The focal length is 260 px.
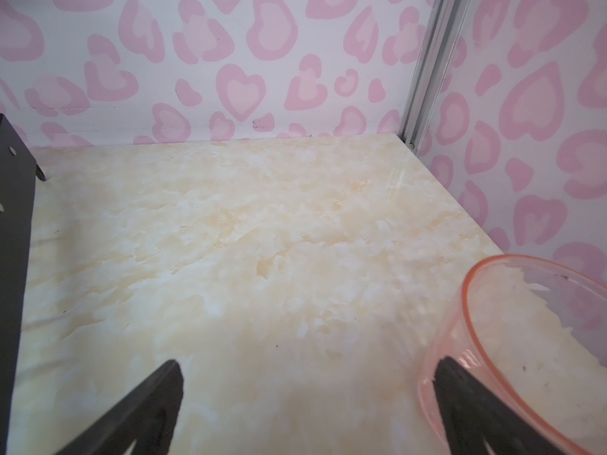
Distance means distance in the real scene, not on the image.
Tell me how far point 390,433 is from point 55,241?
32.2 centimetres

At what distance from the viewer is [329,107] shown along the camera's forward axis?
43.3cm

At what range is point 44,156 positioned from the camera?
1.141 ft

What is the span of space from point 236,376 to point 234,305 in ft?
0.166

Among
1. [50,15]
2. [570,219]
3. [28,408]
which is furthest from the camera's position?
[50,15]

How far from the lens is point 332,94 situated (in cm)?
41.9

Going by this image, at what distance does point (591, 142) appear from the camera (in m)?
0.233

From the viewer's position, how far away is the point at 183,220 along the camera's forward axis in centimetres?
27.3

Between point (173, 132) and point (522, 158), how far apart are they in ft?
1.596

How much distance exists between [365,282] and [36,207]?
0.354m

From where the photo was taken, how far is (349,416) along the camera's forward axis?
0.518 feet

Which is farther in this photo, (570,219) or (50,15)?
(50,15)

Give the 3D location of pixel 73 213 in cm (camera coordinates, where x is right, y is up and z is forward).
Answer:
(-24.5, 1.4, 27.4)

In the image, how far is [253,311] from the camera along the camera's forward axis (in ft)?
0.671

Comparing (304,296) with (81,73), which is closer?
(304,296)

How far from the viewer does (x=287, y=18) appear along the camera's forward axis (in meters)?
0.348

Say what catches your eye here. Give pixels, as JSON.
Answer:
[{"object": "clear pink cup", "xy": [468, 315]}]

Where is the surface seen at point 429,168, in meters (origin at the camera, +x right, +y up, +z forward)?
(0.226, 0.099, 0.455)
